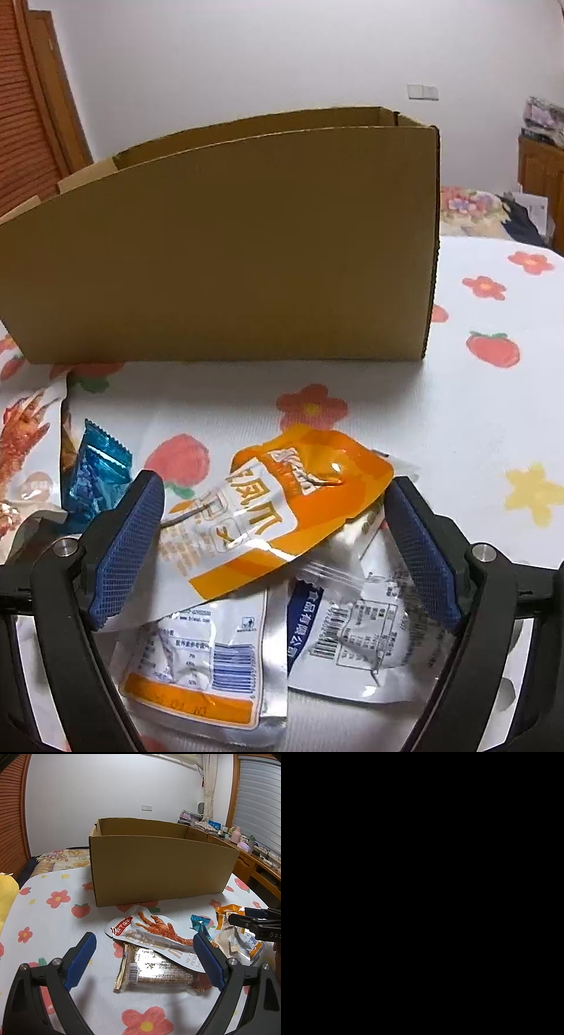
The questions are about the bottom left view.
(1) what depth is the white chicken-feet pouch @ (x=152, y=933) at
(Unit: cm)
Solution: 16.1 centimetres
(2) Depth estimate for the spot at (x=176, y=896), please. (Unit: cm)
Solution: 25.7 centimetres
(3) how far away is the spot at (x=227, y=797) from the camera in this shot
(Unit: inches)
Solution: 48.8 inches
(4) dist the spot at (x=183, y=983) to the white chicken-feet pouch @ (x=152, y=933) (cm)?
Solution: 7.3 centimetres
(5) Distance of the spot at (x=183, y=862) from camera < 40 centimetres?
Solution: yes
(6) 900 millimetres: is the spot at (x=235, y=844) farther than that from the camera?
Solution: yes
